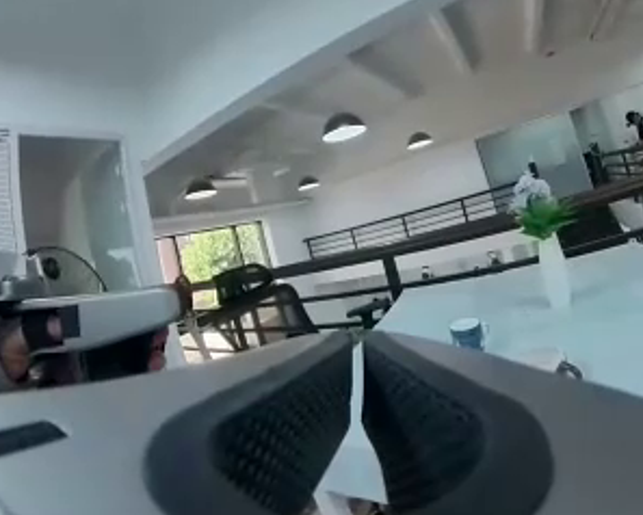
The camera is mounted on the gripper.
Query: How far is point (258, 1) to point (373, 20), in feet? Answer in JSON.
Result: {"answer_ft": 3.2}
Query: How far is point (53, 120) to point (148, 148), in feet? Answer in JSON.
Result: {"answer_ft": 2.9}
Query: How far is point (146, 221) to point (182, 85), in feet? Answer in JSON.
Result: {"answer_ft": 4.1}
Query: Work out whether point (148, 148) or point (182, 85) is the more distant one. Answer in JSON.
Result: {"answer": "point (148, 148)"}
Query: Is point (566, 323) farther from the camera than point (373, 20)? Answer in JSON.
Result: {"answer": false}
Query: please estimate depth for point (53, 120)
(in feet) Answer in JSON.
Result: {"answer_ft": 7.1}
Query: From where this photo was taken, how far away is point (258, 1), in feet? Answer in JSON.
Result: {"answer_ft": 6.0}
